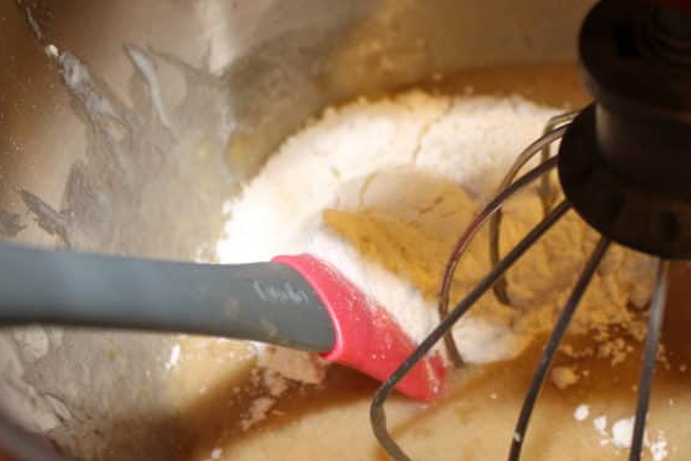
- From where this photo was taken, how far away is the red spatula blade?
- 13.5 inches
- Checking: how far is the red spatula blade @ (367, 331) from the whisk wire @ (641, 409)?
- 2.9 inches
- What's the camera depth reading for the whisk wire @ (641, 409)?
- 11.6 inches
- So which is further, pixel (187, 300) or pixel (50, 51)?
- Pixel (50, 51)
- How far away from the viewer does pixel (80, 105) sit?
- 13.6 inches
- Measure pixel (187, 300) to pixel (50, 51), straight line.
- 3.1 inches
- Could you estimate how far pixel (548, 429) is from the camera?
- 13.9 inches
